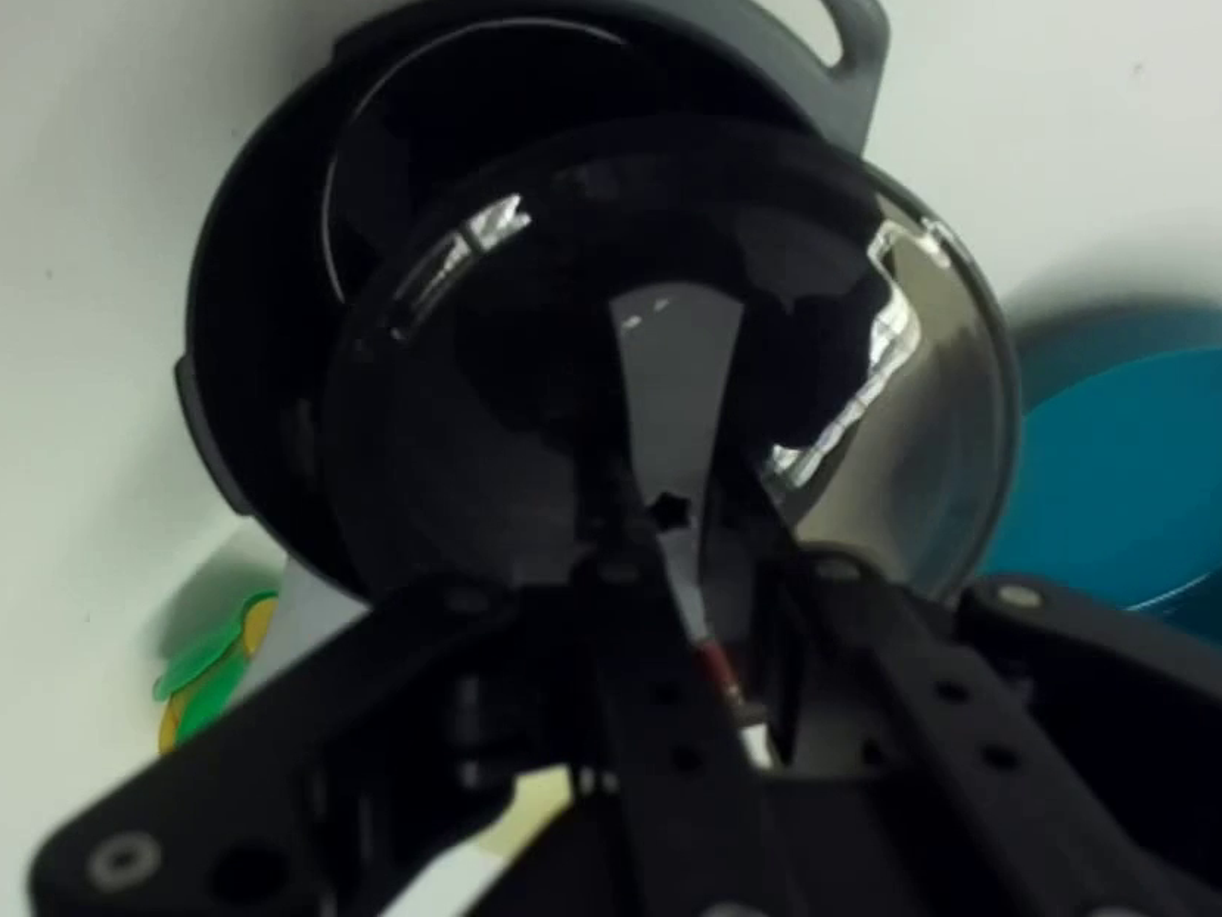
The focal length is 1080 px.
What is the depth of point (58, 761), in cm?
35.7
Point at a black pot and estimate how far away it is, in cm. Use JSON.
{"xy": [255, 454], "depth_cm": 19.5}
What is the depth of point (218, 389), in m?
0.190
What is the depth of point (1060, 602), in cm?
12.0
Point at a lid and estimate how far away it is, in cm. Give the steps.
Location: (674, 314)
Edges: (337, 353), (1010, 357)
Span in pixels = sqrt((1010 - 337)**2 + (357 - 353)**2) = 673 px
Physical span ~ 10.4 cm
Distance from the camera = focal length * physical span / span in pixels = 1080 * 10.4 / 673 = 16.7 cm
